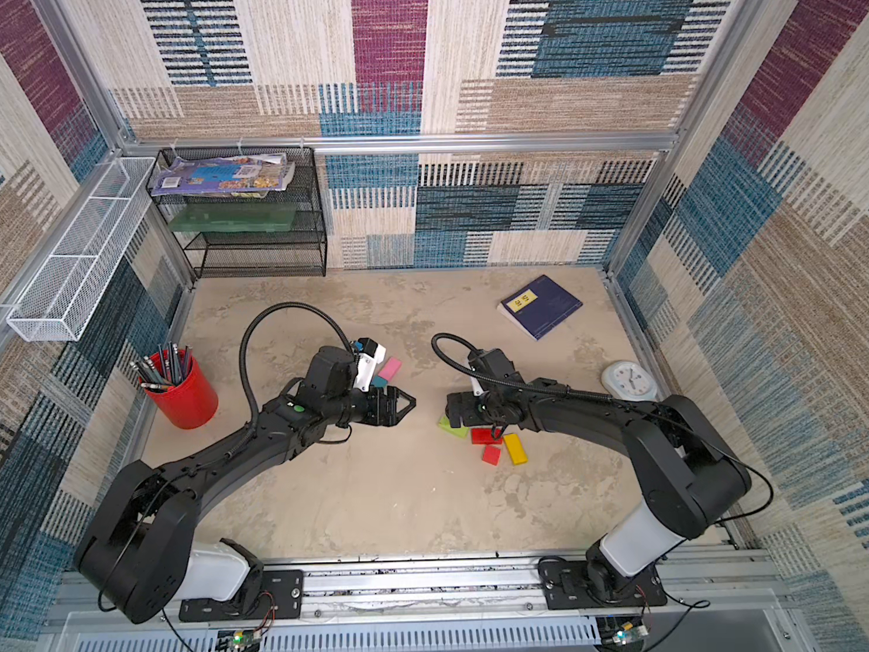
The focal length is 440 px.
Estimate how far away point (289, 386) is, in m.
0.688
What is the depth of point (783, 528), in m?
0.754
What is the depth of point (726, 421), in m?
0.878
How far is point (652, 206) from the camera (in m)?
1.091
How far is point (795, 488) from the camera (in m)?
0.728
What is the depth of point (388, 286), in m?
1.206
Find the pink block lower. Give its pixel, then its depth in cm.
(391, 366), 103.4 cm
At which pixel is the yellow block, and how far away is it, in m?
(517, 452), 0.902 m
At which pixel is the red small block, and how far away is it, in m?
(491, 455), 0.905 m
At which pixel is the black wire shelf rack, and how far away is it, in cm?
(232, 212), 103.9 cm
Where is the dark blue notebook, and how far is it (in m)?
(542, 304), 1.148 m
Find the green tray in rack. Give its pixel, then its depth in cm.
(252, 218), 102.9 cm
